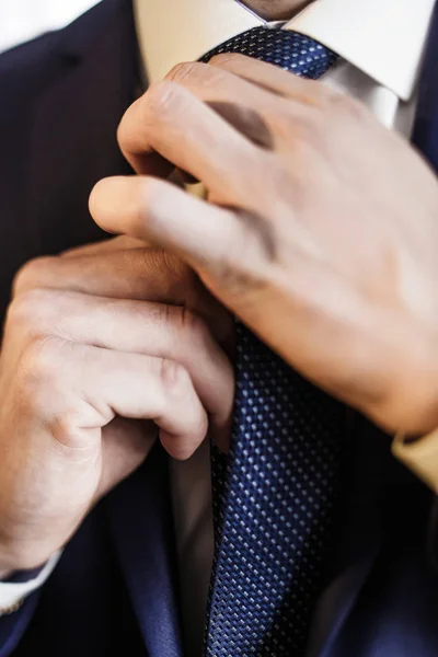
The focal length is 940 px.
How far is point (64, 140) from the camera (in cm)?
47.4
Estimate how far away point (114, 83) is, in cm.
45.7
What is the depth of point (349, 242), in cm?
30.6
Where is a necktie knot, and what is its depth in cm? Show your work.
Pixel: (280, 50)
Edges: (209, 50), (335, 60)
Span in pixels = √((335 - 209)² + (60 - 50)²) = 126 px
True span ≈ 4.8 cm
Depth = focal length · true span / span in pixels = 940 · 4.8 / 126 = 35.8 cm
